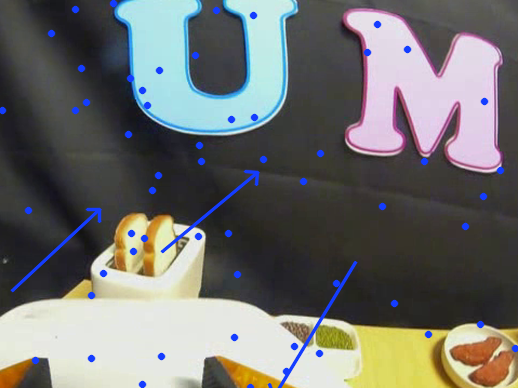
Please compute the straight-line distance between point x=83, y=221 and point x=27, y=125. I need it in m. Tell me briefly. Around 0.262 metres, point to point.
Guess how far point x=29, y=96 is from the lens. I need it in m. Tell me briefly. It's about 0.562 metres away.
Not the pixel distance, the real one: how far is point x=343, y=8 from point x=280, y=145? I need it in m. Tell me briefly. Close to 0.316 metres.
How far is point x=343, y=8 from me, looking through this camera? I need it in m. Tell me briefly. Roughly 0.534 metres from the viewpoint.
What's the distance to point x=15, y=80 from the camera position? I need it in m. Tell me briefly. Roughly 0.548 metres.
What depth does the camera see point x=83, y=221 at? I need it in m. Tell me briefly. Depth: 0.642 metres.
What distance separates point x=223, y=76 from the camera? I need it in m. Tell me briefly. I'd say 0.575 metres.
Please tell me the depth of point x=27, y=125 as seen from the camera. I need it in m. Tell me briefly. Estimated at 0.576 metres.
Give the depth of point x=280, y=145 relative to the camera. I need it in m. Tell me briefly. It's 0.600 metres away.
